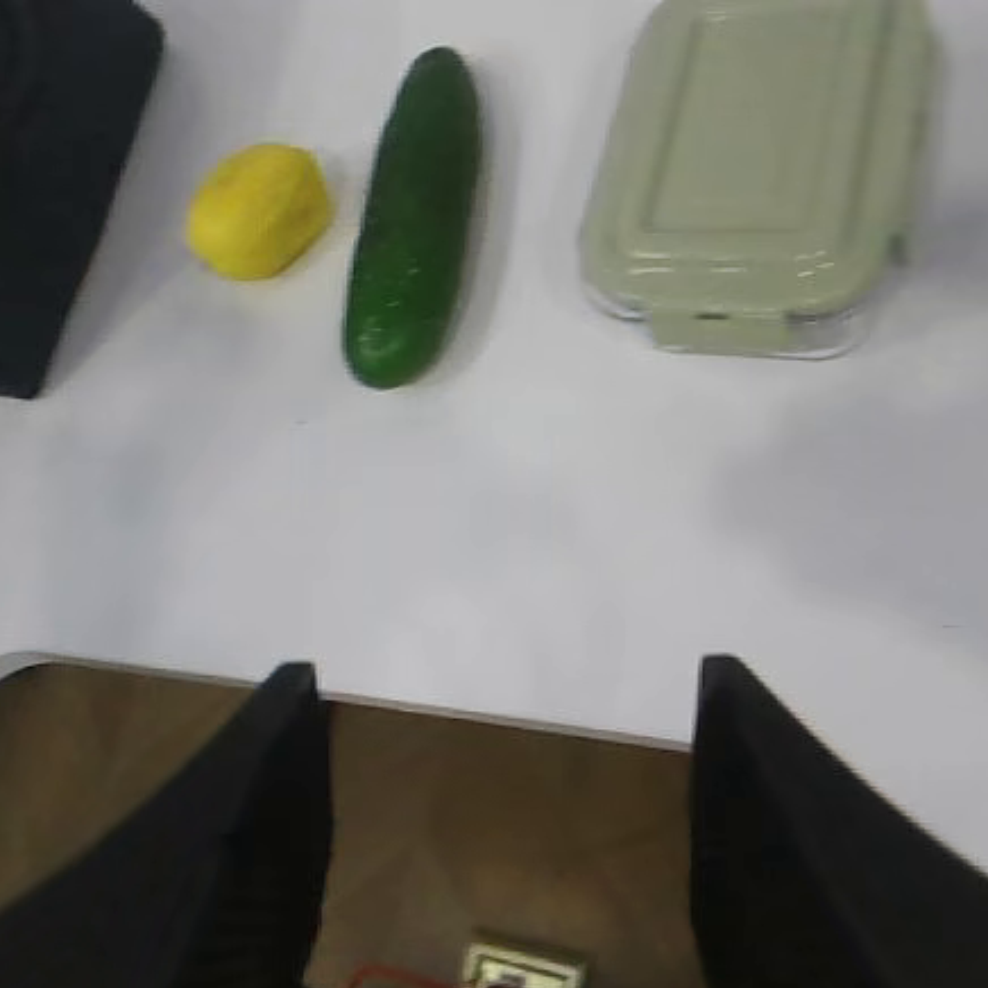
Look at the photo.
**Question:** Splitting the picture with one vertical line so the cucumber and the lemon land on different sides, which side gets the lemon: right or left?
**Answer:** Left

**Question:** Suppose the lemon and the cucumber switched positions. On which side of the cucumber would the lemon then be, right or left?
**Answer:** Right

